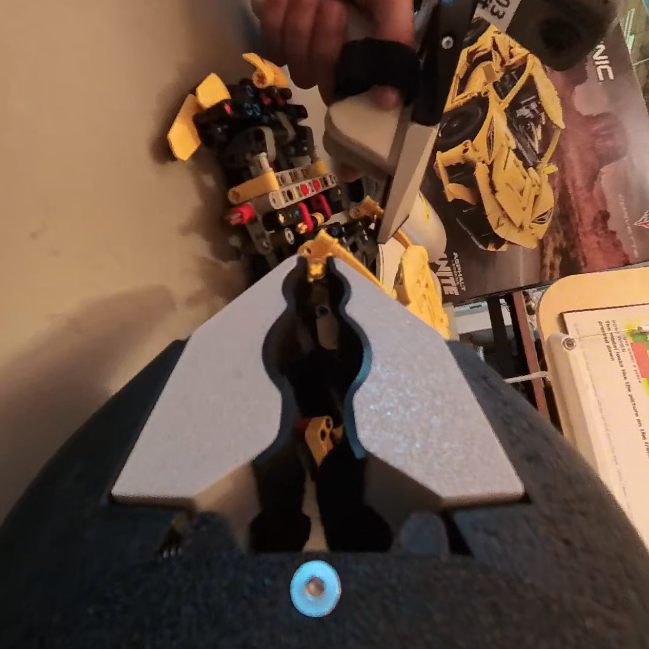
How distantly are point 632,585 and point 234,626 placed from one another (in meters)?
0.051

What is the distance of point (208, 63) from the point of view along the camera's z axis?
0.640 feet

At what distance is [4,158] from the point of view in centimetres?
10.6

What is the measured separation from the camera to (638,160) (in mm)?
439

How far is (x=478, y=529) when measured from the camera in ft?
0.201

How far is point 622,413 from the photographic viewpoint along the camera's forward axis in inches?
15.86

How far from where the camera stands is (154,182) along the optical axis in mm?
151

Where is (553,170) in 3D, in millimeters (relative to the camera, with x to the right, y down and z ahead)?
(264, -179, 469)

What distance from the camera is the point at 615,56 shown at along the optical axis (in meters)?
0.446

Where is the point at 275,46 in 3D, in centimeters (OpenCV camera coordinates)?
(-2.8, -16.0, 22.8)

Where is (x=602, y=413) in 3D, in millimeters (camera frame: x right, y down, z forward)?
(267, 84, 404)

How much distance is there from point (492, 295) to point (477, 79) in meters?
0.269

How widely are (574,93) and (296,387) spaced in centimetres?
49.2

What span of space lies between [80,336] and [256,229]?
84 millimetres

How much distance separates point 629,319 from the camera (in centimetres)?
42.5

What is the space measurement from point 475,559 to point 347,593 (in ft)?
0.061

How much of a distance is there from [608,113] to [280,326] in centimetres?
53.1

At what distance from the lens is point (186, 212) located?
163mm
